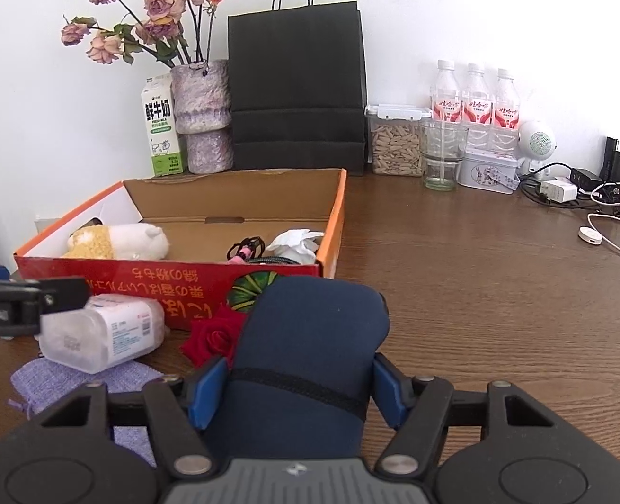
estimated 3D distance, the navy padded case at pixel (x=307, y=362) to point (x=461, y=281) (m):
0.263
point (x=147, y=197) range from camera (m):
0.490
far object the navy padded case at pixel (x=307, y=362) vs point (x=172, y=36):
point (x=172, y=36)
